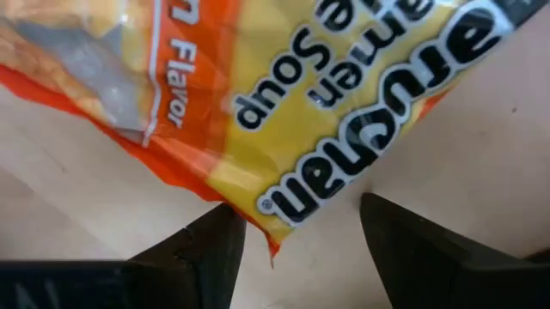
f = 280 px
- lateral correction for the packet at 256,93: Left.
